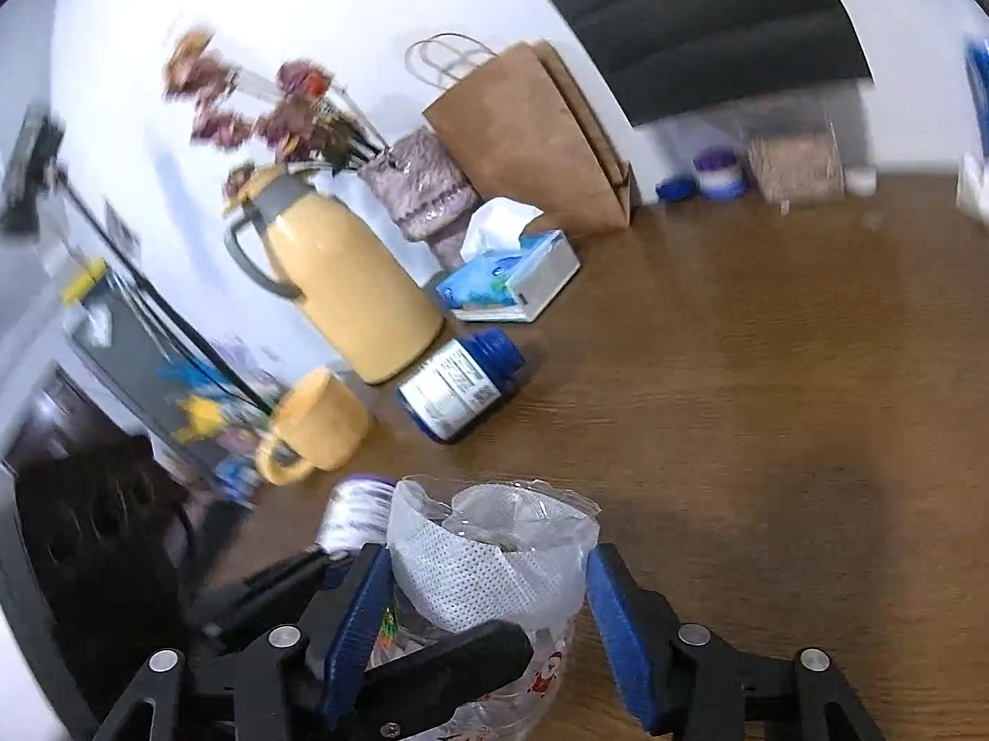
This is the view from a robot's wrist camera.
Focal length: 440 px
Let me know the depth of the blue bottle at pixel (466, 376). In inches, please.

About 12.5in from the camera.

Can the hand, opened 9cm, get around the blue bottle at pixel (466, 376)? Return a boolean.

true

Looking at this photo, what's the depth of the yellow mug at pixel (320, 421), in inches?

I'd estimate 17.2in.

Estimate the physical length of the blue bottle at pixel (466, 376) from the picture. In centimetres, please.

About 9.7cm.

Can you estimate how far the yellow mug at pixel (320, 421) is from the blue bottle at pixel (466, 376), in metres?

It's about 0.203m.

